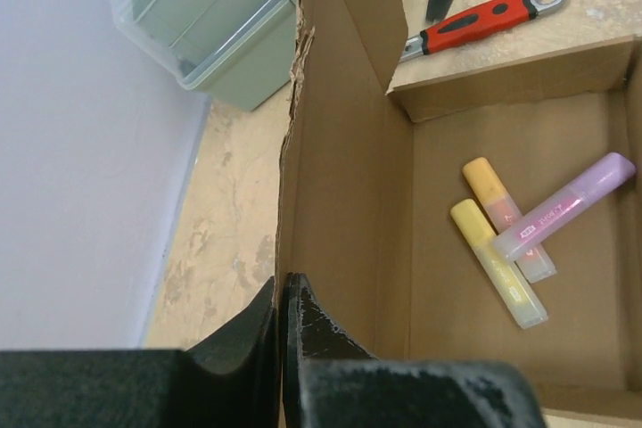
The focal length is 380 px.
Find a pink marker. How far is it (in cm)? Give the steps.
Pixel: (612, 169)
Edge pixels: (555, 194), (572, 217)
Size in pixels = √((572 − 555)² + (217 − 194)²) = 29 px
Actual size ≈ 2.2 cm
Distance from the camera = focal length × actual size ÷ size in pixels = 380 × 2.2 ÷ 29 = 28.8 cm
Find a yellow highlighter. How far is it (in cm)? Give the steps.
Pixel: (520, 299)
Edge pixels: (460, 203), (535, 324)
Size in pixels = √((535 − 460)² + (324 − 203)²) = 142 px
Actual size ≈ 11.6 cm
Distance from the camera = focal length × actual size ÷ size in pixels = 380 × 11.6 ÷ 142 = 31.0 cm
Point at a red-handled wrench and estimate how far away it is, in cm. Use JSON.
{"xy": [460, 33], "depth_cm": 39.5}
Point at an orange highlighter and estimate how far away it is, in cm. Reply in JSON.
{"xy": [536, 265], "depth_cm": 30.7}
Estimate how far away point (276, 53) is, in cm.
47.3
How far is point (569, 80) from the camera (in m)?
0.317
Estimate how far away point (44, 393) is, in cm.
3.1
